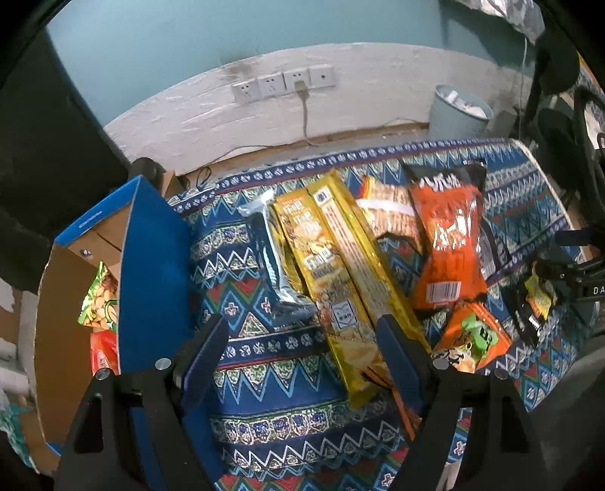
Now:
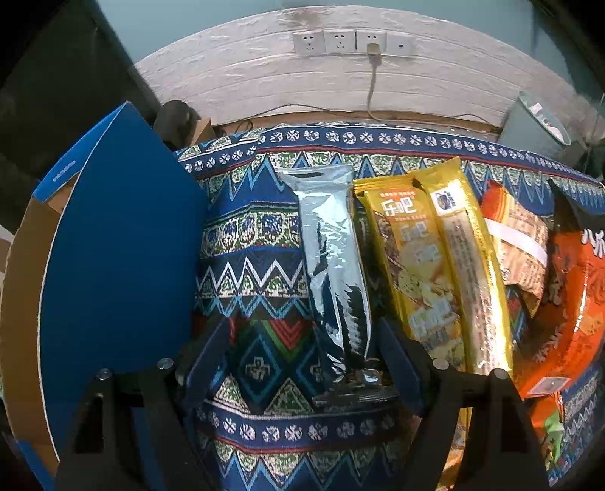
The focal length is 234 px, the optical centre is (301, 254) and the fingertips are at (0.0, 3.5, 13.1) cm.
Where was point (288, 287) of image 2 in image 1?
[242, 263]
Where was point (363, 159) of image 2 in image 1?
[278, 186]
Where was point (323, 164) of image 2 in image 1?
[254, 194]
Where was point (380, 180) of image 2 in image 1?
[286, 195]
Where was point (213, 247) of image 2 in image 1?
[198, 254]
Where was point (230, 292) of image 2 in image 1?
[211, 274]
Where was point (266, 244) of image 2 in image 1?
[227, 244]
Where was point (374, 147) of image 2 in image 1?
[284, 177]
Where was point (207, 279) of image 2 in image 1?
[197, 272]
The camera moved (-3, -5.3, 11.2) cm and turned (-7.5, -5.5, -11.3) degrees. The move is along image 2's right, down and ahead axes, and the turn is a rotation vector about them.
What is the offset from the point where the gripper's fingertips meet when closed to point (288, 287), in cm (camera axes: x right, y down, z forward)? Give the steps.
In image 1: (242, 263)
Lens distortion: small
With the camera's turn undone = (242, 263) rotated by (7.5, 5.5, 11.3) degrees = (267, 223)
Disparity in y = 223 − 287 = -64 px
Pixels from centre = 223 − 254 = -31 px
Depth = (focal length × move down − pixels from centre × move ahead) ÷ disparity = (234 × (-5.3) − (-31) × 11.2) ÷ (-64) = (-1240.2 − (-347.2)) ÷ (-64) = -893 ÷ (-64) = 14.0 cm
Right of the camera = (x − centre x) × depth ÷ focal length = (288 − 301) × 14.0 ÷ 234 = -0.8 cm
Down from the camera = (y − centre y) × depth ÷ focal length = (287 − 254) × 14.0 ÷ 234 = 2.0 cm
Offset = (right, down, depth) − fingertips = (-0.8, 2.0, 14.0) − (0.0, 3.5, 13.1) = (-0.8, -1.5, 0.9) cm
Between the fingers? maybe
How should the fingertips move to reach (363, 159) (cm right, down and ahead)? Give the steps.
In image 1: (278, 186)
Lens distortion: too large to triangulate
Depth by eye ≈ 16.8 cm
Right of the camera ≈ 4.9 cm
Down from the camera ≈ -7.5 cm
Offset = (right, down, depth) − fingertips = (4.9, -7.5, 16.8) − (0.0, 3.5, 13.1) = (4.9, -11.0, 3.7) cm
Between the fingers? no
